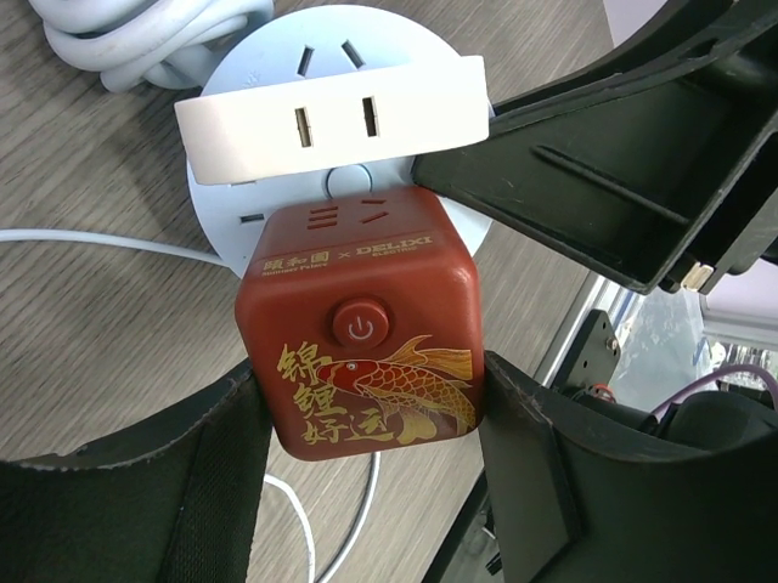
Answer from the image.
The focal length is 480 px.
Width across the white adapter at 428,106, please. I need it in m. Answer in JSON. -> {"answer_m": 0.019}
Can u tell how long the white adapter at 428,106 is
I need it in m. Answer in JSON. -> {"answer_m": 0.068}
